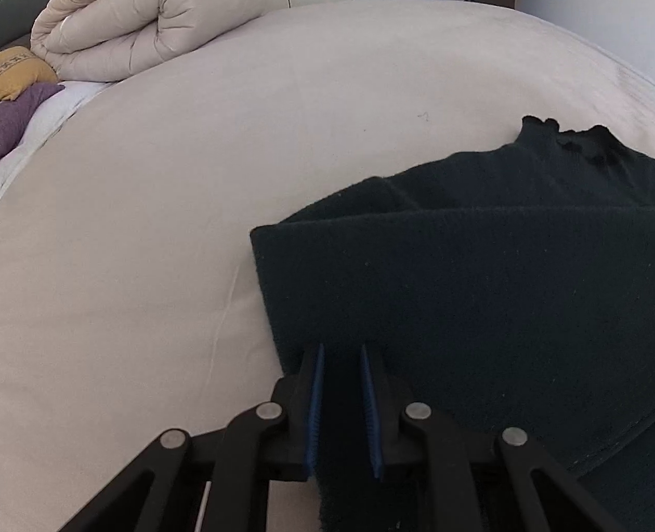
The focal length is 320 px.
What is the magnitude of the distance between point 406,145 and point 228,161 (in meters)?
0.140

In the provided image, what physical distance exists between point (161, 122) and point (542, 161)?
40.6 centimetres

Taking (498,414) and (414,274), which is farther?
(414,274)

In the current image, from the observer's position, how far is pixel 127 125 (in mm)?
366

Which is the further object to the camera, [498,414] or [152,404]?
[152,404]

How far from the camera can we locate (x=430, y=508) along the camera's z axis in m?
0.046

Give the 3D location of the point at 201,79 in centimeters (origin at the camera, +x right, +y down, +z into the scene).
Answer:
(-20.5, -29.9, 42.5)

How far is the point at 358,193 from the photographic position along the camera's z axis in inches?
6.71

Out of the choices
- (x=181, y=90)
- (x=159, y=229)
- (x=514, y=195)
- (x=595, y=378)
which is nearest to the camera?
(x=595, y=378)

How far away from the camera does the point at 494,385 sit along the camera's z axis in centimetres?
10.5

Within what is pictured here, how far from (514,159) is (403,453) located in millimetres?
196

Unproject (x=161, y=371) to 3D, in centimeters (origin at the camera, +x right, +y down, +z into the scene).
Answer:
(-8.3, 5.2, 13.8)

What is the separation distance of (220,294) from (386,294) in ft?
0.284

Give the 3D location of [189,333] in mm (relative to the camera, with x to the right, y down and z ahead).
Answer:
(-70, 34, 150)

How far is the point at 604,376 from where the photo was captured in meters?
0.094

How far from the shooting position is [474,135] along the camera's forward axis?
8.89 inches

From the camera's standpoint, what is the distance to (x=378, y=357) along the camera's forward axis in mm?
108

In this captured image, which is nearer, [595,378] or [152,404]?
[595,378]

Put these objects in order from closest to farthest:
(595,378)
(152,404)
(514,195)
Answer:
(595,378)
(152,404)
(514,195)

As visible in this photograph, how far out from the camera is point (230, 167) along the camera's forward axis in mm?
237

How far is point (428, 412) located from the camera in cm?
7.5

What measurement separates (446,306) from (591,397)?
0.079 meters

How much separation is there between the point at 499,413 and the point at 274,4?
7.633 feet
